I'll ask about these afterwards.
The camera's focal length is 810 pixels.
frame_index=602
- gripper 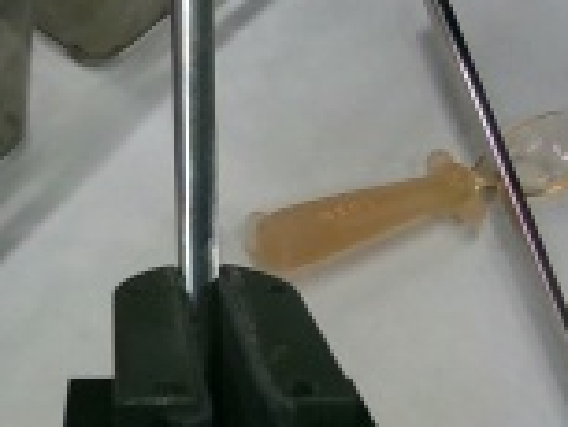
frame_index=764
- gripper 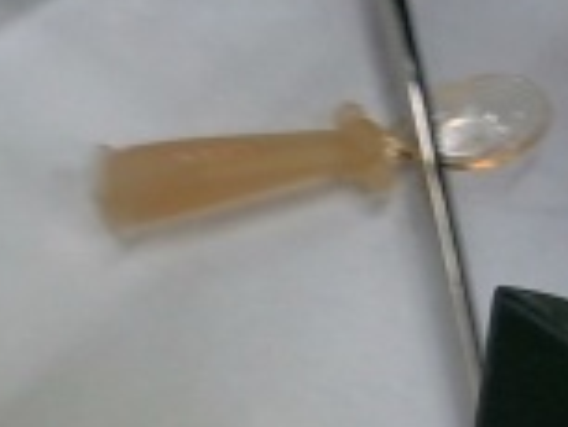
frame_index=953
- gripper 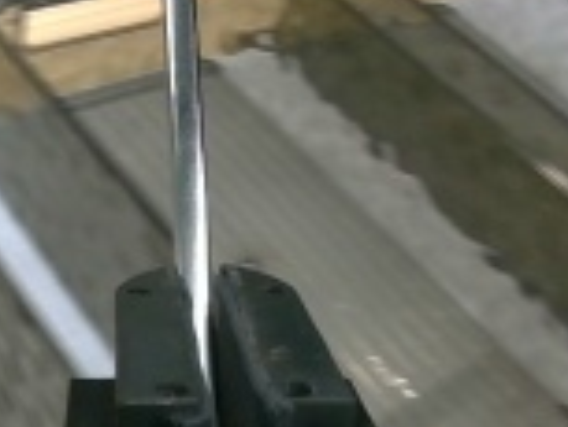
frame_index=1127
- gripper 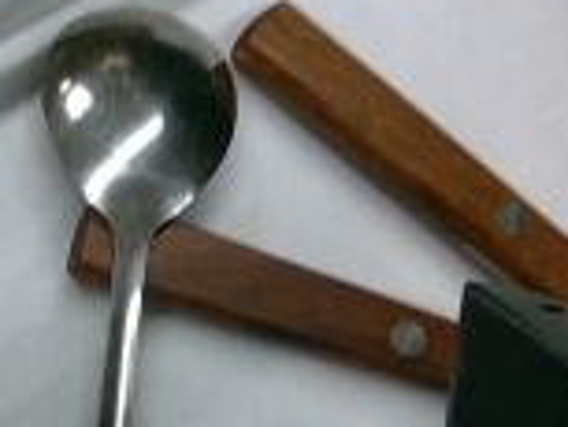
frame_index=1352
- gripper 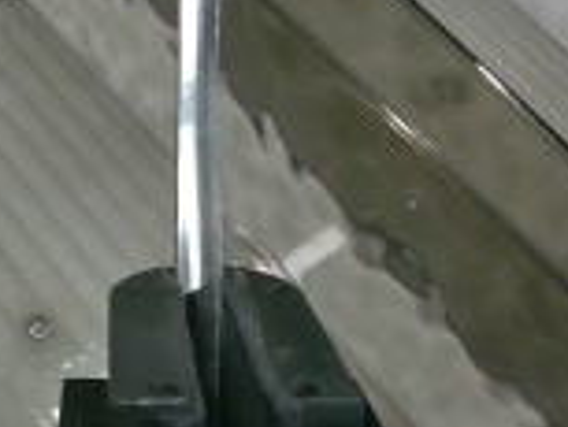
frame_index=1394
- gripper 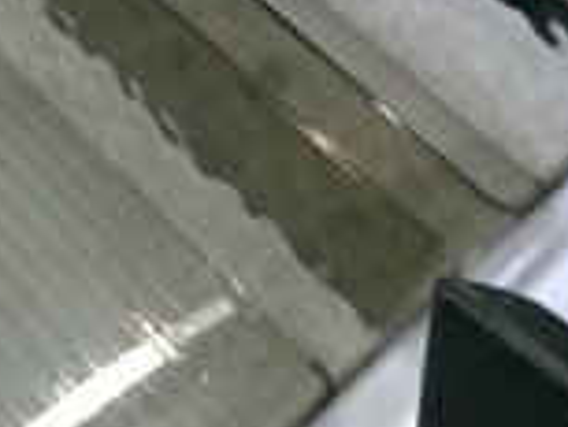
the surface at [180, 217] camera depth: 30.8 cm
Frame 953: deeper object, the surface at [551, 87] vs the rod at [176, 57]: the surface at [551, 87]
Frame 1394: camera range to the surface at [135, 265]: 28.9 cm
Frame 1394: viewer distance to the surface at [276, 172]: 27.0 cm
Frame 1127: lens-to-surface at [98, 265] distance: 13.8 cm
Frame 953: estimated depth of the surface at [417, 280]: 36.7 cm
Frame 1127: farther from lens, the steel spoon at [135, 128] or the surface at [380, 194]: the surface at [380, 194]
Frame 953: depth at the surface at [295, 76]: 40.2 cm
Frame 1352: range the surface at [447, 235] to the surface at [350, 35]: 7.1 cm
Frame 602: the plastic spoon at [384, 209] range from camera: 25.9 cm
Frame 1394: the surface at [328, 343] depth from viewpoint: 28.6 cm
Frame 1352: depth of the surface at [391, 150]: 20.4 cm
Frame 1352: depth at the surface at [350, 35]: 24.3 cm
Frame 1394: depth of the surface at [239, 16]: 29.8 cm
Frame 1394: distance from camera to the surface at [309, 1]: 45.3 cm
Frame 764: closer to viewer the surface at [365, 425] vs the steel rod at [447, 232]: the surface at [365, 425]
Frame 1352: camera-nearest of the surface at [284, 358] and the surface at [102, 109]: the surface at [284, 358]
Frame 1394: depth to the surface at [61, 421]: 23.8 cm
